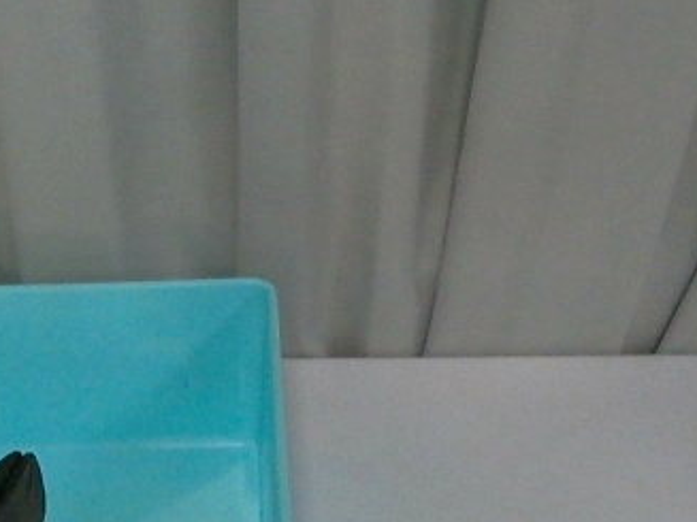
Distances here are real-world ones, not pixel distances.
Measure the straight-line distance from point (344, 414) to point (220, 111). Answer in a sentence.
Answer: In the real scene, point (344, 414) and point (220, 111) are separated by 0.188 m, point to point.
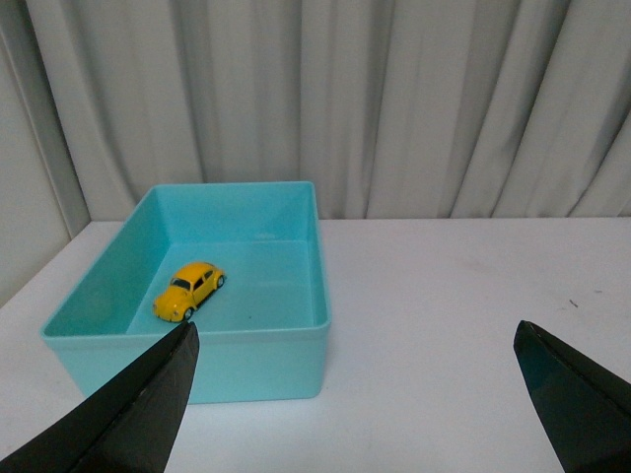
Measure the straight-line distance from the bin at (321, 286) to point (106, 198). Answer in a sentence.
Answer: In the real scene, the bin at (321, 286) and point (106, 198) are separated by 0.440 m, point to point.
